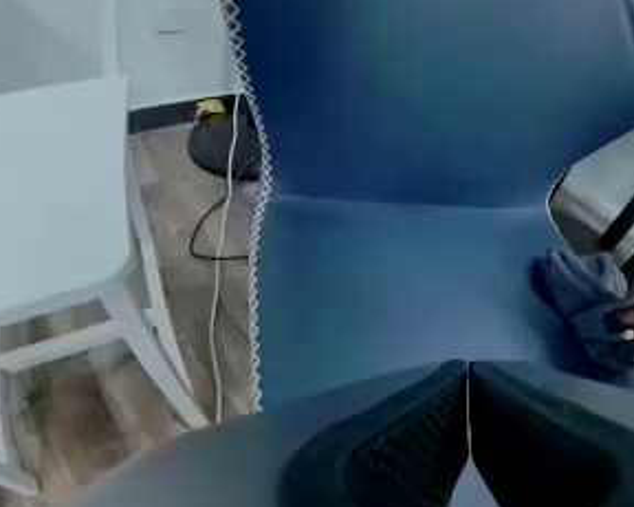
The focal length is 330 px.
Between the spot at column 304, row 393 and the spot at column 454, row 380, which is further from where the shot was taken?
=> the spot at column 304, row 393
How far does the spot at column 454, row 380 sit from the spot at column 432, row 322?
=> 0.186 metres
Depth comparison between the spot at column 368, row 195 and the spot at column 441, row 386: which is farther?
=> the spot at column 368, row 195
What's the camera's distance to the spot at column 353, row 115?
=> 0.269 metres
